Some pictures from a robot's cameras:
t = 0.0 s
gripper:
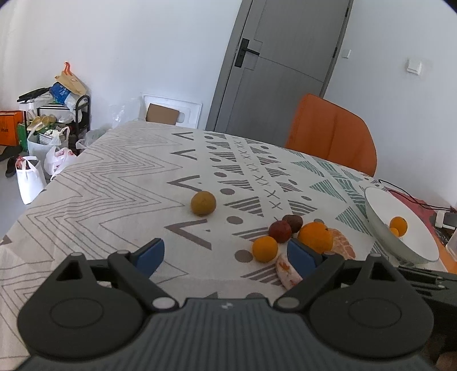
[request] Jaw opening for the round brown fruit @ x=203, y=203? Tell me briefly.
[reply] Roughly 2.7 cm.
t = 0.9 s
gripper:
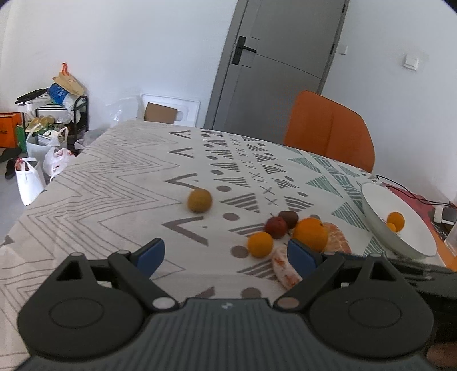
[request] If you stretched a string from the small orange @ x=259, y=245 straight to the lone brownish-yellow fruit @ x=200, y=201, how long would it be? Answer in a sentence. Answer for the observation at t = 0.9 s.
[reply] They're about 7.7 cm apart.
